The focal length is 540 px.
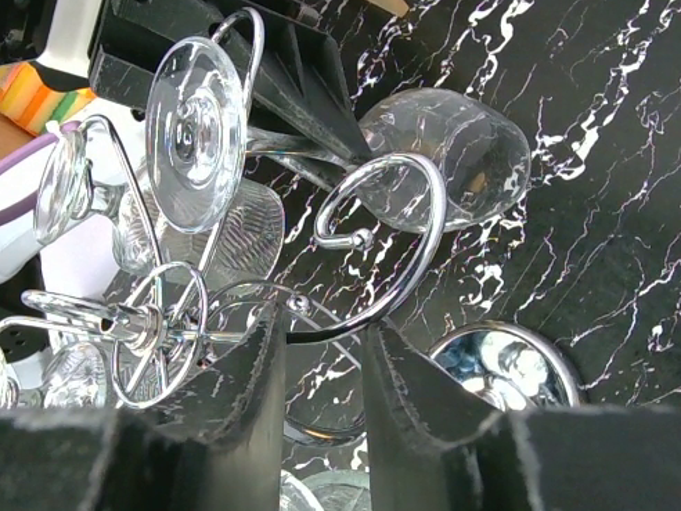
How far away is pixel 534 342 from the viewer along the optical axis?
1.411 feet

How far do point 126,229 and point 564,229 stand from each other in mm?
346

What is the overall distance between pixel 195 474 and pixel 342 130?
0.200m

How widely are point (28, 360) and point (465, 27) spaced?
0.534m

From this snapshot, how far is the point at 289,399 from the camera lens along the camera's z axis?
9.0 centimetres

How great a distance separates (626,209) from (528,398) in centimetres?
16.7

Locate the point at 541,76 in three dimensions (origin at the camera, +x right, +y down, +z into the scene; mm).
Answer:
(190, -169, 509)

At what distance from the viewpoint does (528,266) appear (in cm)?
46.1

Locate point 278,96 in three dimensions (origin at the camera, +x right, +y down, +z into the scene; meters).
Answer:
(-0.025, -0.065, 0.222)

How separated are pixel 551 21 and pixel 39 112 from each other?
0.538 metres

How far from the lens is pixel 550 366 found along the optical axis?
1.368ft

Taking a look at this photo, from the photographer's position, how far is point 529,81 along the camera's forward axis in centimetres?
51.6

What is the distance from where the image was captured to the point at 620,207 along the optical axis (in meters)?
0.430

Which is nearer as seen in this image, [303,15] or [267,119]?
[267,119]

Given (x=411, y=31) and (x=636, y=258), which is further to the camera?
(x=411, y=31)

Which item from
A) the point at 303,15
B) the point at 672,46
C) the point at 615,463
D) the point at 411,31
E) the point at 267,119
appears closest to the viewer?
the point at 615,463

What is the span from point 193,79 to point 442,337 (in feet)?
1.170

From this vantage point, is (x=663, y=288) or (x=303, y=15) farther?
(x=663, y=288)

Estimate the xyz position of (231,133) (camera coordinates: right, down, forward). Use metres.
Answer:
(-0.035, -0.040, 0.176)

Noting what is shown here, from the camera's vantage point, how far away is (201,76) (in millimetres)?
187

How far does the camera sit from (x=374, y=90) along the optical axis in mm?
640

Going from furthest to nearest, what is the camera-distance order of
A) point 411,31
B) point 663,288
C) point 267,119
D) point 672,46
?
1. point 411,31
2. point 672,46
3. point 663,288
4. point 267,119

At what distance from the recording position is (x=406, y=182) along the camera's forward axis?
0.247m
